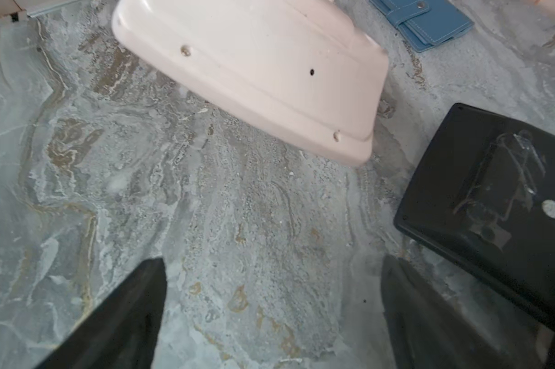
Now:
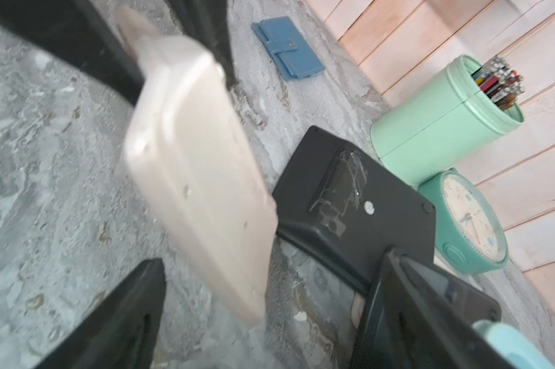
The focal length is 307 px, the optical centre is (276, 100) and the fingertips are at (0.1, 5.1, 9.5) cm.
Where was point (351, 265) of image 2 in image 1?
[524, 285]
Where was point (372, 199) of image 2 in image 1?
out of view
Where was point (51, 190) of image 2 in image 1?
[198, 198]
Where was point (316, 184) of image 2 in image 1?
[462, 179]
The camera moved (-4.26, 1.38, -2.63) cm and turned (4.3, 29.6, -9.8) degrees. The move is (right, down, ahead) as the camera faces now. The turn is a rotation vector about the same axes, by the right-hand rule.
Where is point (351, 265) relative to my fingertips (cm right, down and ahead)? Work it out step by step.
Match in image 1: (524, 285)
Lens distortion: small
With the camera's turn undone = (524, 285) rotated by (-4.3, -29.6, 9.8) degrees = (304, 298)
Shift in x = 304 - 351 = -47 px
Pixels from centre = 304 - 276 = 28 px
Depth = (focal length * move right - pixels from centre * move ahead) / shift = (307 * (-4.26) - 28 * (-2.63)) / (-47) = (-1307.82 - (-73.64)) / (-47) = -1234.18 / (-47) = 26.3 cm
Right of the camera: about 6.5 cm
Down from the camera: about 13.2 cm
Offset = (right, down, depth) - fingertips = (6.5, 13.2, 26.3) - (0.1, 5.1, 9.5) = (6.4, 8.1, 16.8) cm
Between the fingers? no
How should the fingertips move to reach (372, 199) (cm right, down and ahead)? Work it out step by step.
Match in image 1: out of view, so can't triangulate
Depth by eye: about 31.3 cm
Right of the camera: about 9.9 cm
Down from the camera: about 9.5 cm
Offset = (right, down, depth) - fingertips = (9.9, 9.5, 31.3) - (0.1, 5.1, 9.5) = (9.8, 4.4, 21.8) cm
Between the fingers? no
